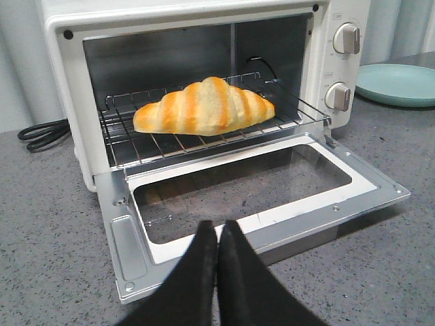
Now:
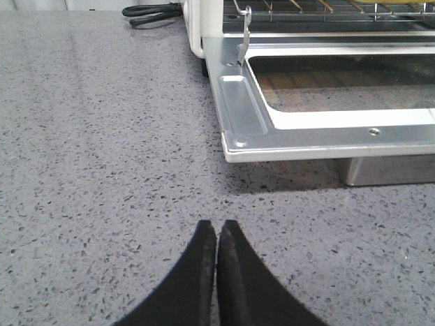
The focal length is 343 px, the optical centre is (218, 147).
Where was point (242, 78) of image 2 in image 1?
[128, 217]
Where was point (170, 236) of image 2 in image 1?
out of view
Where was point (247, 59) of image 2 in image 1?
[132, 192]
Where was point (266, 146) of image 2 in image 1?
[148, 284]
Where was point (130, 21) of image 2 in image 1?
[27, 147]
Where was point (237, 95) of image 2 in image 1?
[125, 236]
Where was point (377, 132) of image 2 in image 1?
hidden
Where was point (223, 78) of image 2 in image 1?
[113, 220]
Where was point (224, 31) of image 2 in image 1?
[111, 165]
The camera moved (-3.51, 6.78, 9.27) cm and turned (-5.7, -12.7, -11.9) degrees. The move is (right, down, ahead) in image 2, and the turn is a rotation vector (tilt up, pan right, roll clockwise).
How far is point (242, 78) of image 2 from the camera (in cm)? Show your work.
Same point in image 1: (128, 217)
Lens distortion: small
Without the rotation = (128, 217) rotated by (5.7, 12.7, 11.9) degrees = (198, 169)
Shift in y = 169 - 78 = 91 px
Pixels from centre = 169 - 147 = 22 px
Depth = (focal length · move down - pixels from centre · move ahead) / shift = (343 · 6.78 - 22 · 9.27) / 91 = (2325.54 - 203.94) / 91 = 2121.6 / 91 = 23.3 cm
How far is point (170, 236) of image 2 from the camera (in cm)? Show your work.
Same point in image 1: out of view, so can't triangulate
Depth by eye ≈ 17.2 cm
